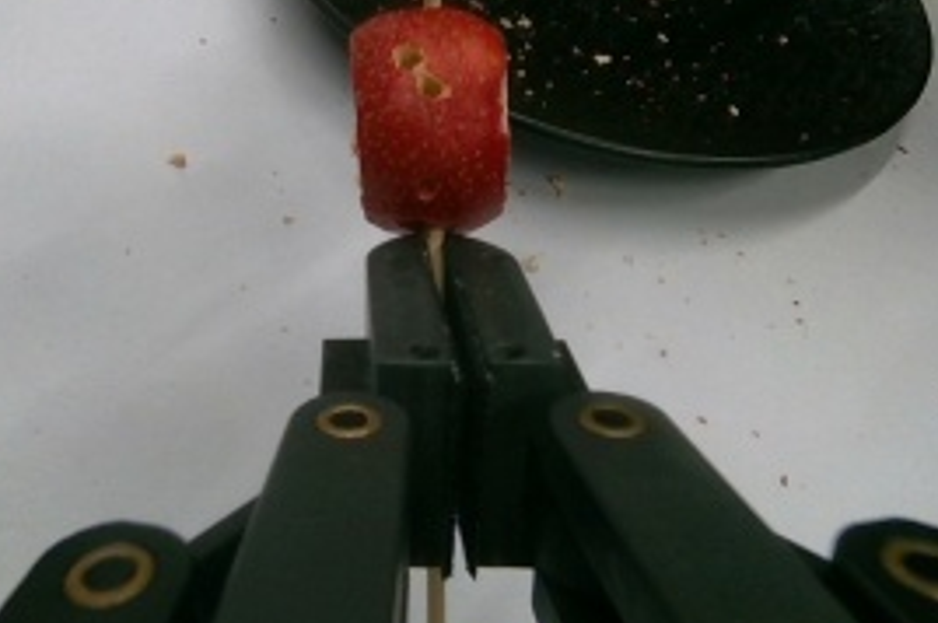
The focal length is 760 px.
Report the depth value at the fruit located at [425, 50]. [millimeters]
Depth: 84 millimeters.
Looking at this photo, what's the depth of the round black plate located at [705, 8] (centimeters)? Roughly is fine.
Somewhere near 24 centimeters.
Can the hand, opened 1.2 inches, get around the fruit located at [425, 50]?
yep
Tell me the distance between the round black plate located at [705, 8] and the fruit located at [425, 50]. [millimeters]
Estimated: 199 millimeters.
